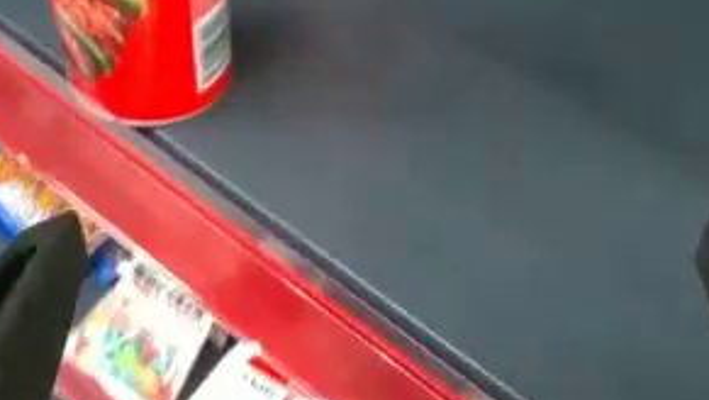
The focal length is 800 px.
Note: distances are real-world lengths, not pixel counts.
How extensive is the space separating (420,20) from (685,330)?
0.579 feet

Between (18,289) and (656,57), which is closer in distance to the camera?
(18,289)

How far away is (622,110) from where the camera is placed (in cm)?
34.4

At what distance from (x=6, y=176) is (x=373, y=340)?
0.611 m

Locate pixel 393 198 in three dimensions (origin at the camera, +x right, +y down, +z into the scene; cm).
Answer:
(1.5, 0.0, 30.1)

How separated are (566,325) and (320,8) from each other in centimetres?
18.2

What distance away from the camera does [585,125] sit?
33.7 cm

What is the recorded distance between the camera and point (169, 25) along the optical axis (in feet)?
0.924

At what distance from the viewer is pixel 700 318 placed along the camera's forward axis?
0.925ft

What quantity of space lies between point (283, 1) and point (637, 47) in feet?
0.526

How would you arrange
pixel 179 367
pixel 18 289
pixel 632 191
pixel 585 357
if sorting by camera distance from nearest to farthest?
pixel 18 289
pixel 585 357
pixel 632 191
pixel 179 367

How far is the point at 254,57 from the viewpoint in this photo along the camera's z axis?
34.4cm

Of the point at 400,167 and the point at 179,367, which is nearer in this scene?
the point at 400,167

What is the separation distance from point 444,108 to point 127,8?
132mm

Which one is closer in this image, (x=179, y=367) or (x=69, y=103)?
(x=69, y=103)

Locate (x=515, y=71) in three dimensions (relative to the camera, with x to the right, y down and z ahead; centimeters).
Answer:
(6.9, -5.4, 35.3)

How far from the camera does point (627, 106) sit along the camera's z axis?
347 mm

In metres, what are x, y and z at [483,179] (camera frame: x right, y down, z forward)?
(0.050, -0.007, 0.312)

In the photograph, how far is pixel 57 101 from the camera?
0.319 meters

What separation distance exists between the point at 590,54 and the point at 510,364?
16.6 cm

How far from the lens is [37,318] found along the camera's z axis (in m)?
0.104

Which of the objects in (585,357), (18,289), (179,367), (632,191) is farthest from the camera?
(179,367)

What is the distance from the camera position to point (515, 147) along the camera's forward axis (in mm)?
325
